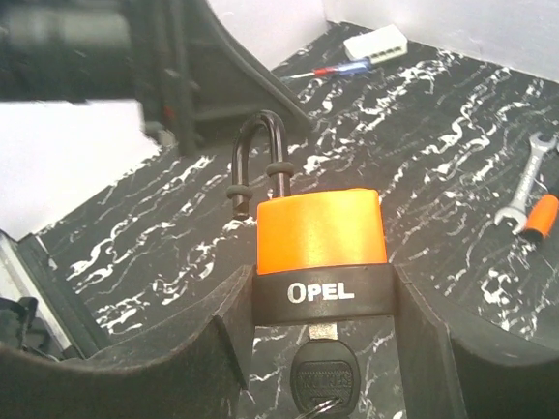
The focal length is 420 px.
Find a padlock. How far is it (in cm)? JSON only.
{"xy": [325, 274], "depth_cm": 12.7}
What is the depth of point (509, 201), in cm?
52.2
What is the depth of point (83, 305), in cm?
53.5
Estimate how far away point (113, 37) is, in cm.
21.3
